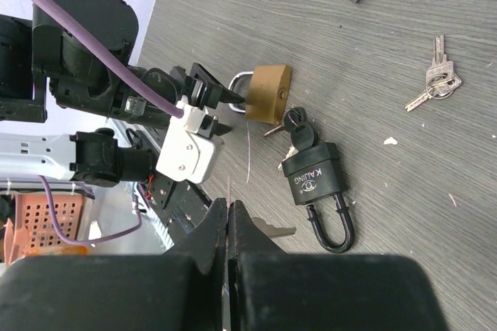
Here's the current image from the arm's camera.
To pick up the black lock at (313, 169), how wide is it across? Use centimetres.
roughly 5.2 centimetres
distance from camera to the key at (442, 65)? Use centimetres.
About 22.5 centimetres.
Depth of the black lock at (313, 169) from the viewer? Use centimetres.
I'd estimate 28.0 centimetres.
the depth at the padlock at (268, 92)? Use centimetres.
Roughly 34.2 centimetres from the viewpoint.
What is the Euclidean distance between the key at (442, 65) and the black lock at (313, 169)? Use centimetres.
Roughly 12.8 centimetres in a straight line.
